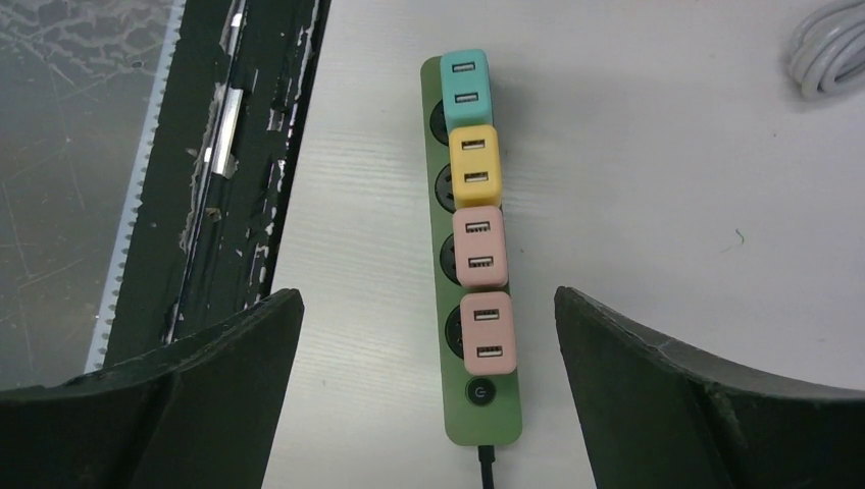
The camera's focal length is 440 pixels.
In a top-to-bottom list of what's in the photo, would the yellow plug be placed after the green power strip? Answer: no
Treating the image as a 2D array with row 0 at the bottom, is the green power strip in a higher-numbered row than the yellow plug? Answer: no
